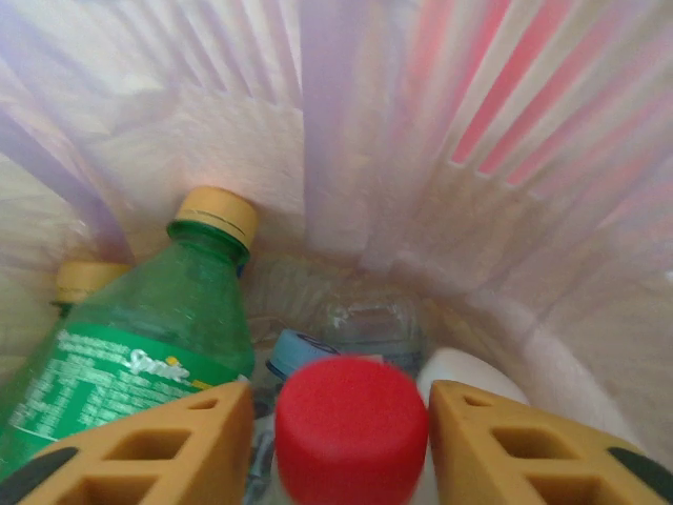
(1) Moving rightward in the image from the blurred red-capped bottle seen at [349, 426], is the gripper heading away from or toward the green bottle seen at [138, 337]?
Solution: away from
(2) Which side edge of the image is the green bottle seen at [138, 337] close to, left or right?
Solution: left
